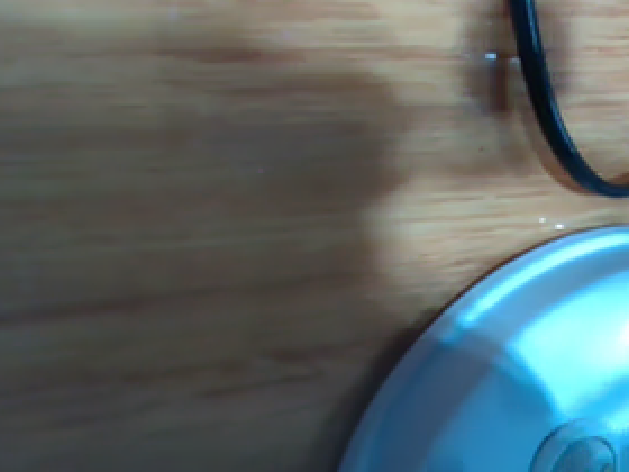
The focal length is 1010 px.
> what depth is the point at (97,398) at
19.1 centimetres.
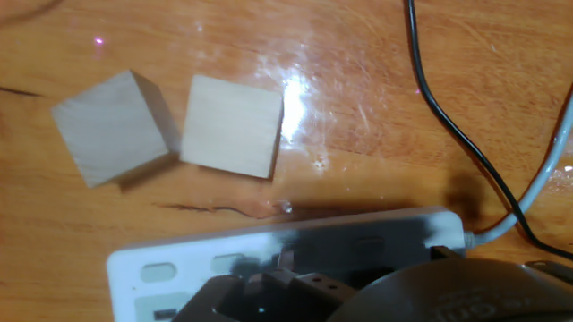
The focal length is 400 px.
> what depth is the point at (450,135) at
27.3 centimetres.
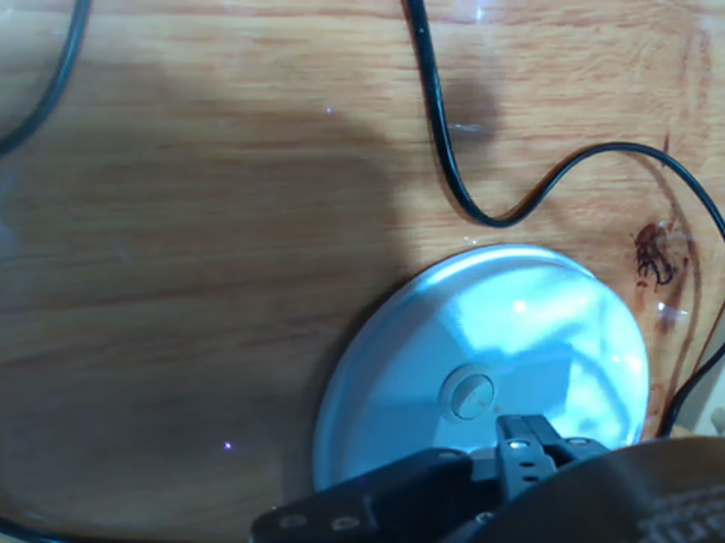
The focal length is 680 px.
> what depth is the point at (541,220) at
25.8 centimetres.
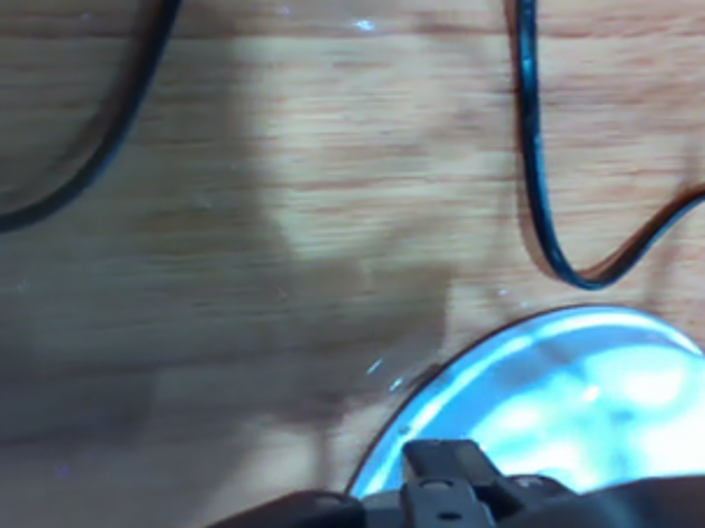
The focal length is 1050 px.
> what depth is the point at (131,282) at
23.3 centimetres.
